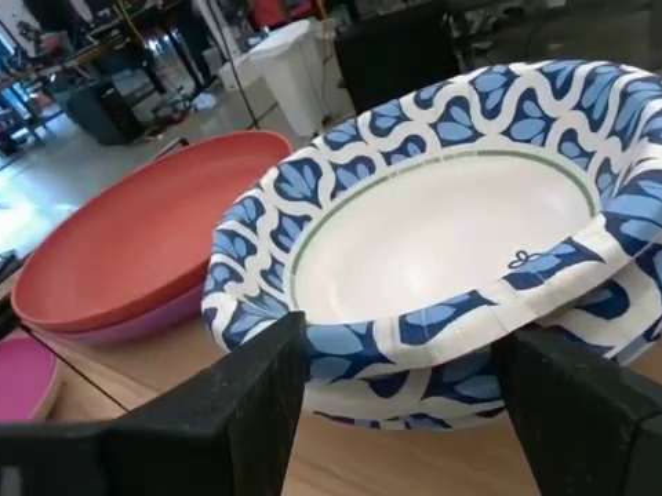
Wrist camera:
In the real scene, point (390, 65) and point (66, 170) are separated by 3.9 meters, point to point.
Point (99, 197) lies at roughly 0.4 meters from the camera.
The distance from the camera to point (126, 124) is 4.7 meters.
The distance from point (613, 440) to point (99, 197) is 0.4 meters.
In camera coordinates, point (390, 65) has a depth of 2.3 meters.
